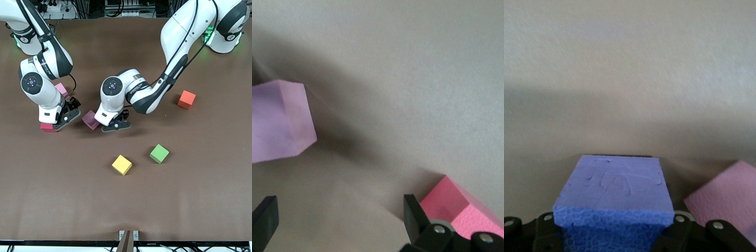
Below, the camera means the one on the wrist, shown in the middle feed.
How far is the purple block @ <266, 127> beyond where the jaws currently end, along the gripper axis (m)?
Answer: 0.007 meters
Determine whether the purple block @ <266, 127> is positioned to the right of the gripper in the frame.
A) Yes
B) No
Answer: B
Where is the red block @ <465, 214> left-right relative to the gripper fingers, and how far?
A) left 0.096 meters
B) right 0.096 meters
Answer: B
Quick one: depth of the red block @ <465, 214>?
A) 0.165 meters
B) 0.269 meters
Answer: A
